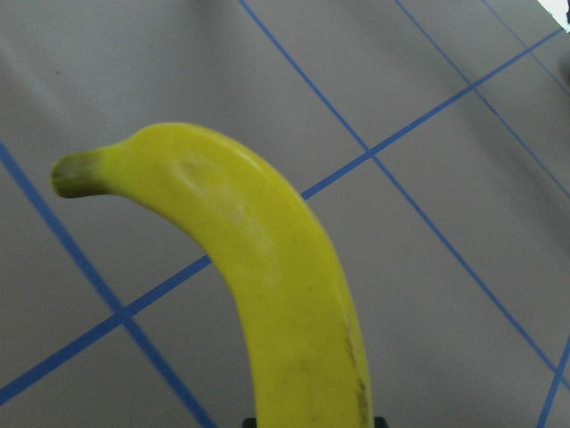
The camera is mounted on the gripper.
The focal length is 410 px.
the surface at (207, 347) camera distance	0.370 m
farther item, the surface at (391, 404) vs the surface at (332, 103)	the surface at (332, 103)
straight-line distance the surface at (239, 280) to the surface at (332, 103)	0.515 m
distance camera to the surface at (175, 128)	0.146 m
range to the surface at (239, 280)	0.130 m
